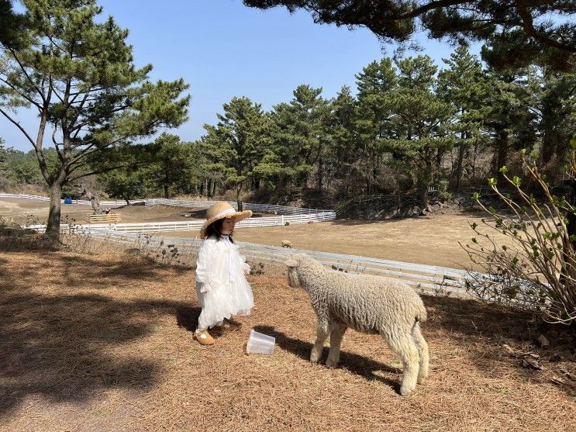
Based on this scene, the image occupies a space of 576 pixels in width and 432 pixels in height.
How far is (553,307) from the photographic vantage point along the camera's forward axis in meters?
3.53

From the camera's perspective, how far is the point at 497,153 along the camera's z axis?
31.4 meters

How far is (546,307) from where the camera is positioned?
387cm

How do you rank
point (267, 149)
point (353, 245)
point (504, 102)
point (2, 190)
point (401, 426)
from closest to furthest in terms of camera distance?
point (401, 426) → point (353, 245) → point (504, 102) → point (267, 149) → point (2, 190)

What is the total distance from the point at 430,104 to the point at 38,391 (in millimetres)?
26644

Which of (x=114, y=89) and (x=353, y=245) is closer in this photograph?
(x=114, y=89)

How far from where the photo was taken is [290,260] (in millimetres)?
3623

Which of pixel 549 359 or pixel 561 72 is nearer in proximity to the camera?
pixel 549 359

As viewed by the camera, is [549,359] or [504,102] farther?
[504,102]

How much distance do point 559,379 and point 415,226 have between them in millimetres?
24588

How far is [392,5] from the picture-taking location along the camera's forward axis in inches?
220

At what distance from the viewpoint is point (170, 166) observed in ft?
46.4

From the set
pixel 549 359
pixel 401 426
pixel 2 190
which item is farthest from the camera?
pixel 2 190

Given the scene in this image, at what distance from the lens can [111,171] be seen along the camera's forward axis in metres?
13.7

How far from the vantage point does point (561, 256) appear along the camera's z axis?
11.5 feet

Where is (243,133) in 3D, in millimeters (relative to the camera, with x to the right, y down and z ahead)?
(-4248, -7836, 34969)

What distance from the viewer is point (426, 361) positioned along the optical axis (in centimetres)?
306

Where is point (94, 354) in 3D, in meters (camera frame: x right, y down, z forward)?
(-1.91, 1.37, 3.66)

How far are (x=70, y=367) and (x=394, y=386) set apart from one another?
2906 mm

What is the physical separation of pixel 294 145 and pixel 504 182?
1998 centimetres

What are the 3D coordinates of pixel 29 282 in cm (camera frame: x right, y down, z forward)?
(-428, 110, 611)

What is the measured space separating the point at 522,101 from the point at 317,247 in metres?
19.2

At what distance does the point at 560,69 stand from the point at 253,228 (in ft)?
79.4
